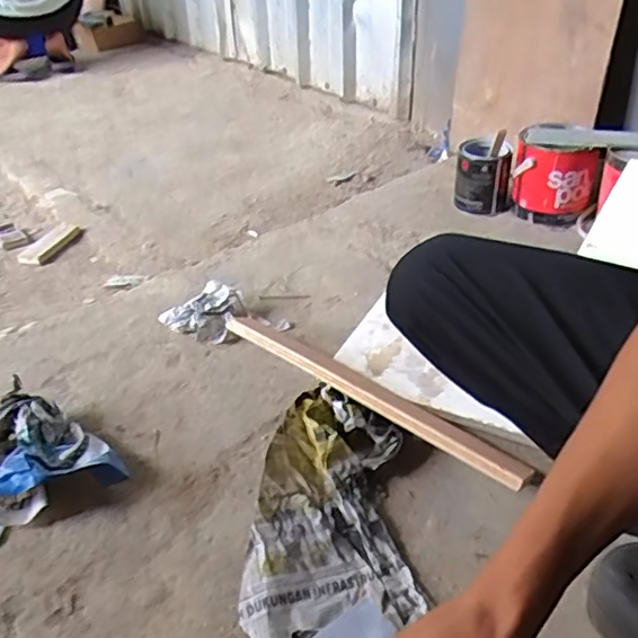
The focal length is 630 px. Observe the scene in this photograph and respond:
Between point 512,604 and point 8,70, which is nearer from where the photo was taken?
point 512,604

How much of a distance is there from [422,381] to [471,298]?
0.292 m

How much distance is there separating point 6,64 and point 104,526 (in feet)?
7.345

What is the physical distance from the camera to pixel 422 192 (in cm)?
141.8

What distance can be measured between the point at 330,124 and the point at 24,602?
1652 mm

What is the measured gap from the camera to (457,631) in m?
0.324

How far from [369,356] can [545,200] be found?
0.572 meters

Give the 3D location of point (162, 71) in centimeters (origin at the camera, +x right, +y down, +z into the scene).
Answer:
(-64.5, -102.2, 259.6)

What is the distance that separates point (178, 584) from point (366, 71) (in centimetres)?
179.3

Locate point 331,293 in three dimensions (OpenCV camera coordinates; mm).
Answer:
(23, -44, 1092)

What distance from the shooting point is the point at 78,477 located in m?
0.712

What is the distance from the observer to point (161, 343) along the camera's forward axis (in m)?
0.982

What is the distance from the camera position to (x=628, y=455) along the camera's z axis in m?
0.351

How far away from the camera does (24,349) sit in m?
0.978

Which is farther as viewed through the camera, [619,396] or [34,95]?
[34,95]

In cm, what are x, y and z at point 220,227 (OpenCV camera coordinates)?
(-21.9, -20.4, 139.5)

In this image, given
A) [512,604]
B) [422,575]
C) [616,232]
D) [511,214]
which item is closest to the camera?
[512,604]

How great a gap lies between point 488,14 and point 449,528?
1.225m

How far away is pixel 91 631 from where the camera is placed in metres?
0.613

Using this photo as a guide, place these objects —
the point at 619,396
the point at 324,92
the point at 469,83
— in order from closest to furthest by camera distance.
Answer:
the point at 619,396 < the point at 469,83 < the point at 324,92

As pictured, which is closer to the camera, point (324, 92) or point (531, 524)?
point (531, 524)

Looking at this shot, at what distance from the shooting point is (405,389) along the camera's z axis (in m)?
0.850

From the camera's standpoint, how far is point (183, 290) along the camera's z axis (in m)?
1.111
